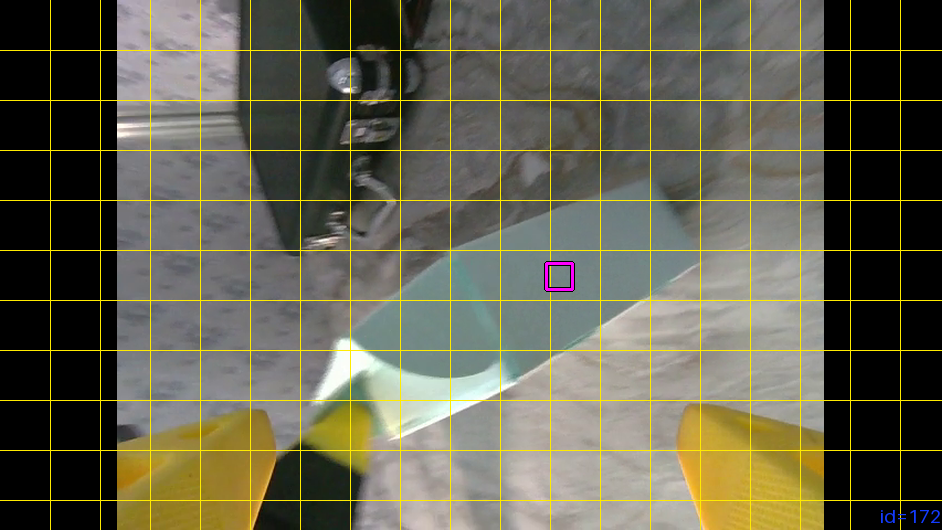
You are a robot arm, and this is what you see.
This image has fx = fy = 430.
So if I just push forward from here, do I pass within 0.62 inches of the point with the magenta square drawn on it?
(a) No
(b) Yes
a
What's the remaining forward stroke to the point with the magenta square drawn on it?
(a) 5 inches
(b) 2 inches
b
